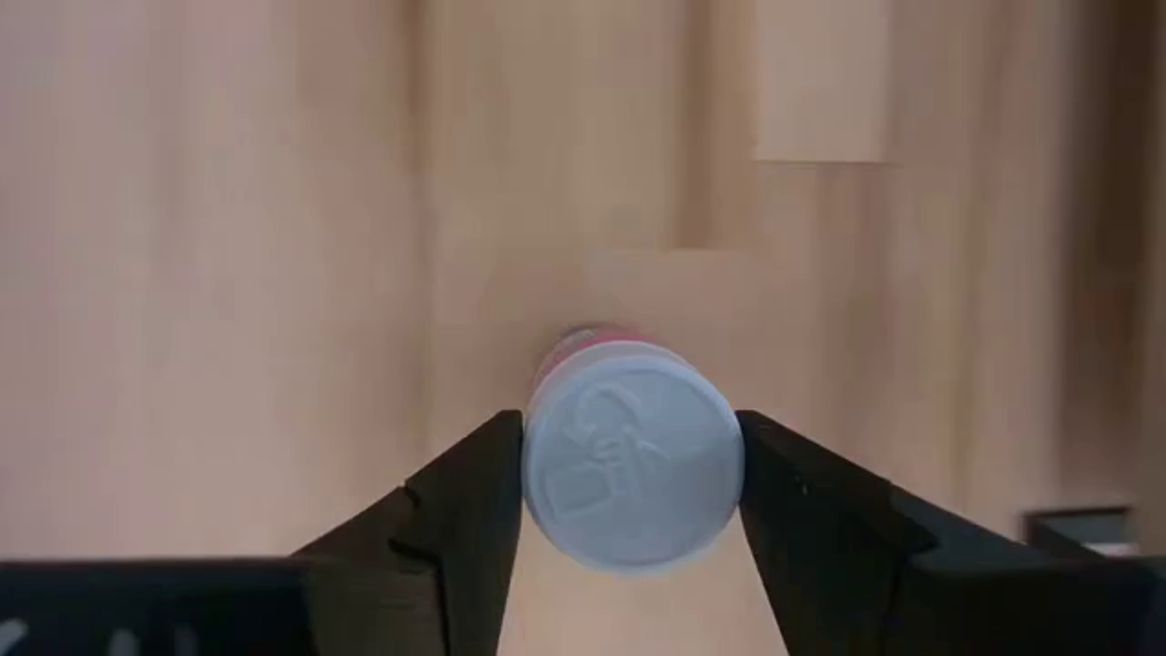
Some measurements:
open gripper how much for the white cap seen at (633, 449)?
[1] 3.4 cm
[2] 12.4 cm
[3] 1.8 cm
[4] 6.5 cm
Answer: 1
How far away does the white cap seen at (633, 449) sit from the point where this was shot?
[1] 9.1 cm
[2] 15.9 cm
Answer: 1
